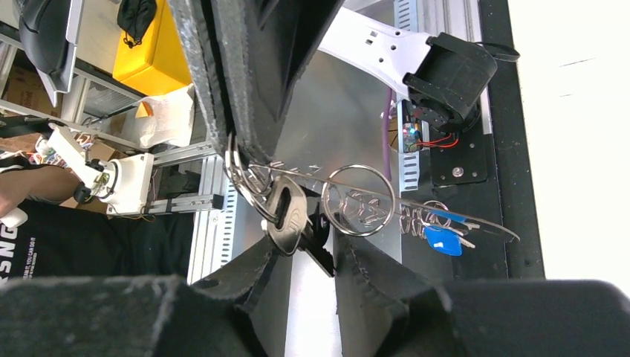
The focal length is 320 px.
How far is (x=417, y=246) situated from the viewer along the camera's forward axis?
1.443 ft

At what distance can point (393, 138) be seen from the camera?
19.62 inches

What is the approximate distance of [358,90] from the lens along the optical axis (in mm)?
555

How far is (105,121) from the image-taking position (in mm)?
2794

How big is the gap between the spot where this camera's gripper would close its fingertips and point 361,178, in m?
0.37

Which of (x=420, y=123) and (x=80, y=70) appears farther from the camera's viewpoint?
(x=80, y=70)

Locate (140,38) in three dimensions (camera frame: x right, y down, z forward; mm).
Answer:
(-1106, -903, 2009)

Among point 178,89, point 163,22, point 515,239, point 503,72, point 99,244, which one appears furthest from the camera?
point 178,89

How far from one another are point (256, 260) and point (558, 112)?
446 millimetres

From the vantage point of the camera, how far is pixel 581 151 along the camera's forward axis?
0.37 m

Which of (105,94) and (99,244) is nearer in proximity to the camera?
(99,244)

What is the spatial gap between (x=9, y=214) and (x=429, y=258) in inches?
34.59

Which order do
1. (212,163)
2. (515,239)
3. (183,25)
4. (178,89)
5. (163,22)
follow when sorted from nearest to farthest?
(183,25), (515,239), (212,163), (163,22), (178,89)

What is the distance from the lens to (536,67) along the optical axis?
1.353 feet

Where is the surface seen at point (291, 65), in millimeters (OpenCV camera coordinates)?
(-8, -38, 106)

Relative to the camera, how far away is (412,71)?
1.186 feet

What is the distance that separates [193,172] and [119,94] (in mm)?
2269

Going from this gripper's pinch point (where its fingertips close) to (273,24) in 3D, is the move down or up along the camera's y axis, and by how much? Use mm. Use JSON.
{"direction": "up", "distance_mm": 63}

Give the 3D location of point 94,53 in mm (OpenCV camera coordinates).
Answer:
(-1473, -853, 2115)

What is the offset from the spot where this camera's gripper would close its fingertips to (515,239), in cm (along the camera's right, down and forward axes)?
(24.2, 5.2, 23.4)

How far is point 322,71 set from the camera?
1.994 feet

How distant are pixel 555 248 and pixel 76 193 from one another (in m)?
0.93

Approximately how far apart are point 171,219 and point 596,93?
2.868 ft

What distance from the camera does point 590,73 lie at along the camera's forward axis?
1.246 feet

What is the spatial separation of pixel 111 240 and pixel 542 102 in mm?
1008

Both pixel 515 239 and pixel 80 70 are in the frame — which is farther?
pixel 80 70

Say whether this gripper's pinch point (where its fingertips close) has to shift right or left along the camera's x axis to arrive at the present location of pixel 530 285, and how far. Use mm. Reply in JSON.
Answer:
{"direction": "right", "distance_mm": 24}
